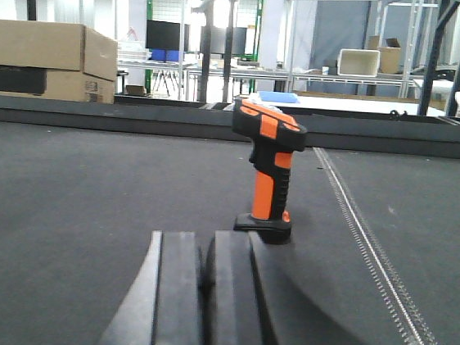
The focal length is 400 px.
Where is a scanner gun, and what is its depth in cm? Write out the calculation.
Position in the image: (270, 165)
Edges: (269, 104), (269, 242)
Size in the image = 242 - 104 = 138 px
Real size ≈ 17.4 cm
Depth = focal length · real size / size in the image = 400 · 17.4 / 138 = 50.4 cm
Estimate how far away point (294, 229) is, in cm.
57.4
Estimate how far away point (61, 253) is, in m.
0.48
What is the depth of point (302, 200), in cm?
68.5
